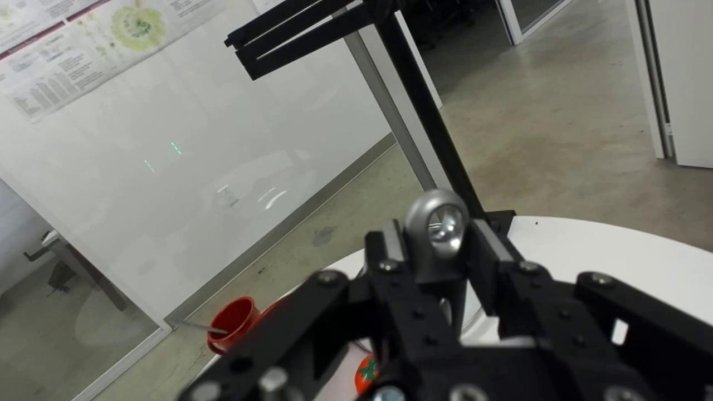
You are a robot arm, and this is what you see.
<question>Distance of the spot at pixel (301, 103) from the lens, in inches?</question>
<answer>Its depth is about 108.5in.</answer>
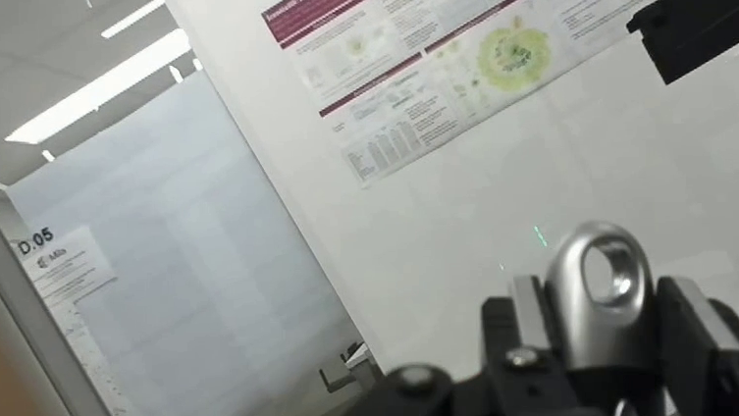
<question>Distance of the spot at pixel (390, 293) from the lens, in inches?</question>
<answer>Its depth is about 104.2in.</answer>
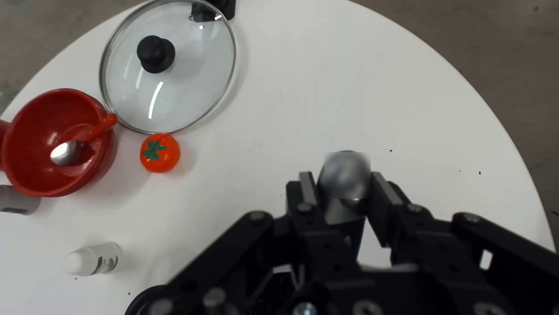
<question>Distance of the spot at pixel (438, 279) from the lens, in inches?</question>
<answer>Its depth is about 3.4in.</answer>
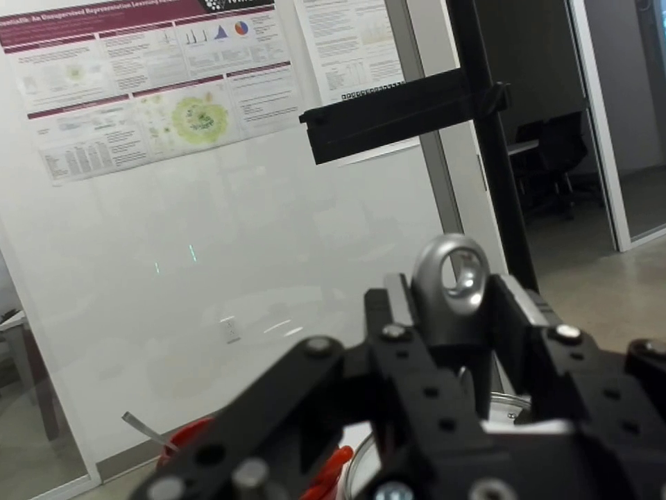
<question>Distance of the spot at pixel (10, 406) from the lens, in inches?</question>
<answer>Its depth is about 94.3in.</answer>
